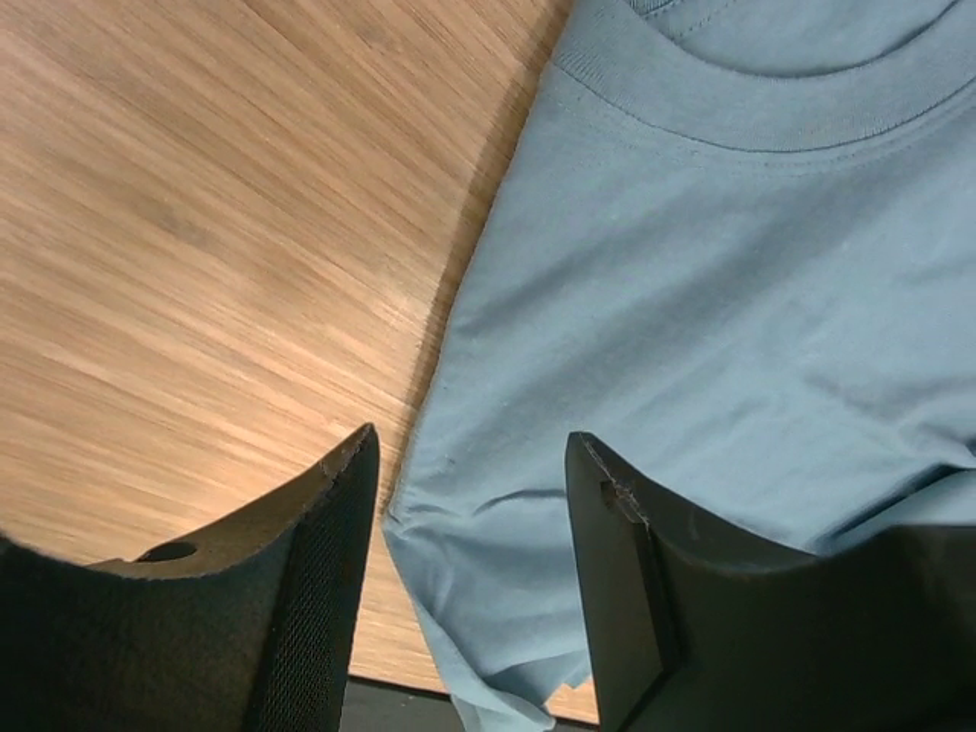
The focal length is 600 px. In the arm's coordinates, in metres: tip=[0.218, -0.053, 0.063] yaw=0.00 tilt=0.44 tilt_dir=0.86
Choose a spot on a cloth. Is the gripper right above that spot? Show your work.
Cloth: at (720, 281)
Spot straight below the gripper: (427, 339)
Error right in the image ~ 0.108 m
Error up in the image ~ 0.008 m
Image right, in the arm's axes = (cos(yaw), sin(yaw)) = (cos(0.00), sin(0.00)) = (1.000, 0.000)
Image up, in the arm's axes = (-sin(yaw), cos(yaw)) = (0.000, 1.000)
Move = error right * image right + error up * image up = 0.108 * (1.000, 0.000) + 0.008 * (0.000, 1.000) = (0.108, 0.008) m
New position = tip + move = (0.218, -0.053) + (0.108, 0.008) = (0.326, -0.045) m
Distance to move = sqrt(0.108**2 + 0.008**2) = 0.108 m
Lined up (within 0.02 m)? 0.108 >= 0.02, so no
